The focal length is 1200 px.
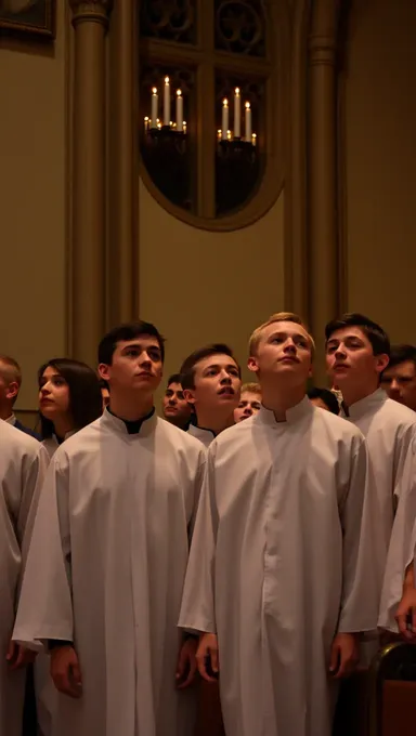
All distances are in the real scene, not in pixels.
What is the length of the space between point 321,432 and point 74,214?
389 centimetres

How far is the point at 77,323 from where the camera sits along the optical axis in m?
7.48

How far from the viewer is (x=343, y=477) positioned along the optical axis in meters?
4.00

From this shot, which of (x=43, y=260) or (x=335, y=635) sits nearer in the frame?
(x=335, y=635)

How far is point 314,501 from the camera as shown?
3979 millimetres

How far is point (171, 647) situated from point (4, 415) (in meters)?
1.83

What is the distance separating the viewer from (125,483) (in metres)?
4.20

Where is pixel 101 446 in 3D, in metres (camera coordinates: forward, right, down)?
(4.28, -0.38, 0.28)

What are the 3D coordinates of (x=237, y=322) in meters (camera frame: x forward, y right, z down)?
(8.14, 0.20, -0.31)

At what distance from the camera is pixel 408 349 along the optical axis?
5219 mm

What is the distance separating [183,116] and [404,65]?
175cm

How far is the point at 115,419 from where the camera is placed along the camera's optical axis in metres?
4.34

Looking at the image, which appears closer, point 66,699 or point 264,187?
point 66,699

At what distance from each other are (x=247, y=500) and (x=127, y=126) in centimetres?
422

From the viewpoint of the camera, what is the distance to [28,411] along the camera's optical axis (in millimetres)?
7266

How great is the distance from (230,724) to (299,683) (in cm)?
28

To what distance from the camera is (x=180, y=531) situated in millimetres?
4199

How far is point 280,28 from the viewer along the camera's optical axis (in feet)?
27.9

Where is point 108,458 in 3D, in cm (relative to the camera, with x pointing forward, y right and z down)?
(425, -35, 32)

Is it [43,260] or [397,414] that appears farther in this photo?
[43,260]

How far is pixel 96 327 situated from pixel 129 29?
196cm
